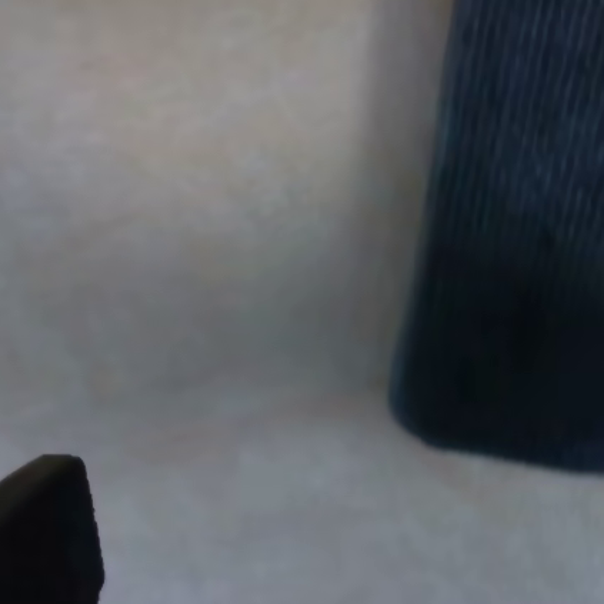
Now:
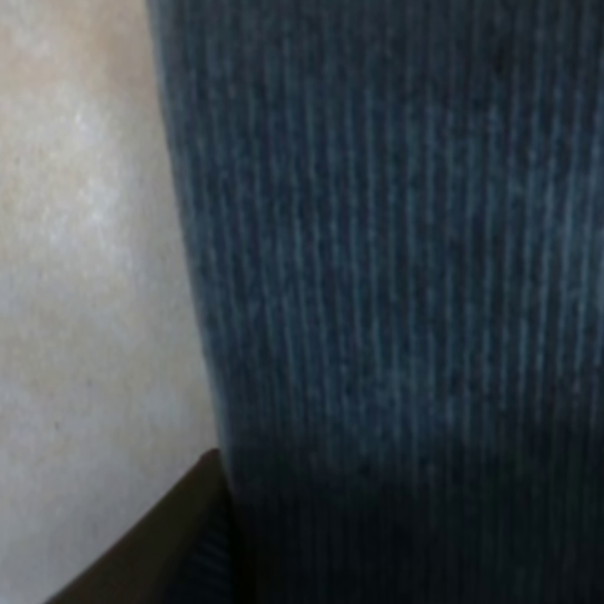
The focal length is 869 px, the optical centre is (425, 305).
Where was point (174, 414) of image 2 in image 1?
[383, 201]
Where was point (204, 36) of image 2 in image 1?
out of view
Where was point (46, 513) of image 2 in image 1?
[270, 268]
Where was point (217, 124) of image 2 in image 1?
out of view
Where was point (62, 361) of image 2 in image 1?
[313, 150]
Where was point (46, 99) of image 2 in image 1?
out of view
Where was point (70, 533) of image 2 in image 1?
[284, 286]
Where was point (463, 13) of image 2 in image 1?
out of view
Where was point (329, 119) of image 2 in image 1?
out of view
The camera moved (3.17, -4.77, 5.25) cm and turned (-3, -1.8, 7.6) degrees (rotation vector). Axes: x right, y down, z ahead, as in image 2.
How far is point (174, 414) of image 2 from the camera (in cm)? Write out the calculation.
In image 1: (383, 201)
Lens distortion: small
Corrected for the turn = (383, 201) rotated by (3, 1.8, -7.6) degrees = (394, 160)
Parallax in y = 160 − 414 = -254 px
Pixels from centre = 160 − 305 = -145 px
Depth = (focal length × move down − pixels from centre × move ahead) ÷ parallax = (869 × (-4.77) − (-145) × 5.25) ÷ (-254) = (-4145.13 − (-761.25)) ÷ (-254) = -3383.88 ÷ (-254) = 13.3 cm
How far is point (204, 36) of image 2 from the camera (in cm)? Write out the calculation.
In image 1: out of view, so can't triangulate
Depth ≈ 8.3 cm
